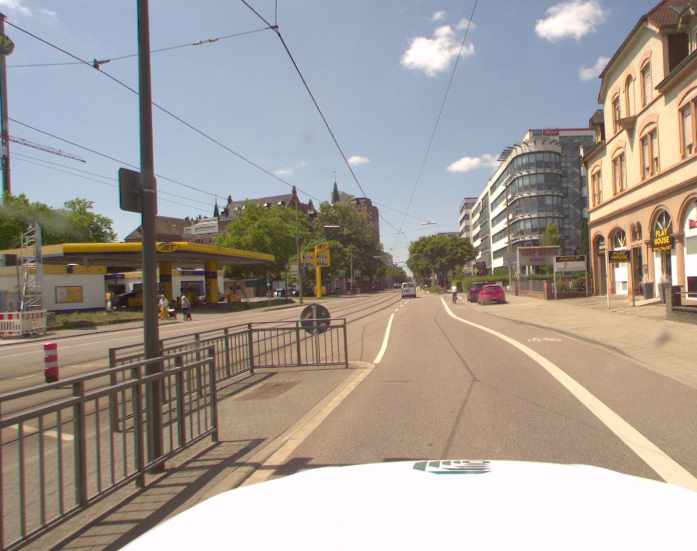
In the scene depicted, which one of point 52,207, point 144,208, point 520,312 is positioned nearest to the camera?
point 144,208

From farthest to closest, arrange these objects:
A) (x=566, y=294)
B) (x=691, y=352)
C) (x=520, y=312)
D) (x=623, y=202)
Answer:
1. (x=566, y=294)
2. (x=623, y=202)
3. (x=520, y=312)
4. (x=691, y=352)

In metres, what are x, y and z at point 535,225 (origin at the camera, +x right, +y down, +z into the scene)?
(26.76, -6.96, 63.24)

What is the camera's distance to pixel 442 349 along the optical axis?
10688 mm

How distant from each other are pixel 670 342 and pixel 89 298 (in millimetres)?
41070

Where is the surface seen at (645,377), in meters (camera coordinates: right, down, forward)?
(4.53, 1.54, 6.42)

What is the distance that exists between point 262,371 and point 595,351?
6.63 metres

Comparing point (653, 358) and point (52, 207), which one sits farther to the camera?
point (52, 207)

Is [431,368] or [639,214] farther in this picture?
[639,214]

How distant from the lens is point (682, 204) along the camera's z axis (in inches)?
667

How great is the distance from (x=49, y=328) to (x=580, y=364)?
26.4 meters

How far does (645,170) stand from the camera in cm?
2063

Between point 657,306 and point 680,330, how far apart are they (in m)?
7.63

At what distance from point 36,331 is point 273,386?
21297 mm

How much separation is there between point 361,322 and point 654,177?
48.5 ft

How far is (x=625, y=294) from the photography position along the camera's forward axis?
23.3 metres

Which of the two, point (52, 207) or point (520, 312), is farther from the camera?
point (52, 207)

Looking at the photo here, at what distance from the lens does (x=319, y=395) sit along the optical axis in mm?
6684

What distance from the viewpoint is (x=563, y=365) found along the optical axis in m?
7.81

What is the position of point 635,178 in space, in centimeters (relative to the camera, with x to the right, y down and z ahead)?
(1462, -492, 2168)

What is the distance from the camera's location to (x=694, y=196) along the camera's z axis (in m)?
16.2

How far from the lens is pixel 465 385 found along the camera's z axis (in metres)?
6.73

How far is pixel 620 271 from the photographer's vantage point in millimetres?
24908
